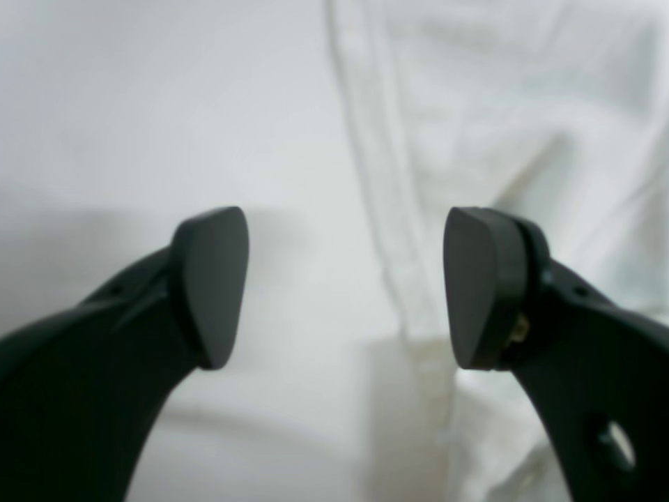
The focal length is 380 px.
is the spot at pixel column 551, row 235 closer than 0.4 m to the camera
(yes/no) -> Yes.
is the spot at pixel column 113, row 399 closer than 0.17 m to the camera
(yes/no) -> Yes.
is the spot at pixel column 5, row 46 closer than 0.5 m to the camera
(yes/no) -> Yes.
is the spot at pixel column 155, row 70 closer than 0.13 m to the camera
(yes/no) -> No.
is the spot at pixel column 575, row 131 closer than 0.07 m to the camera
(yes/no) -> No.
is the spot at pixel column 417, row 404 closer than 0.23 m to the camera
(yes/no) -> Yes.
